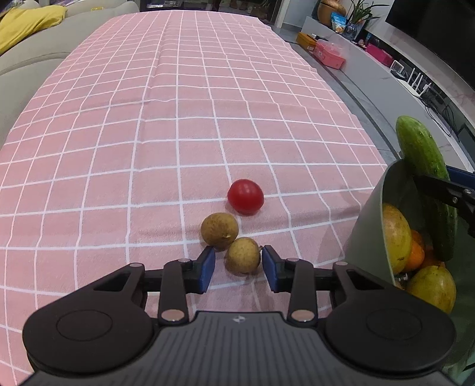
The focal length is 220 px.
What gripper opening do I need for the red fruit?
1.2 inches.
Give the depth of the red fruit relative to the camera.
7.2 inches.
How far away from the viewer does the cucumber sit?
5.4 inches.
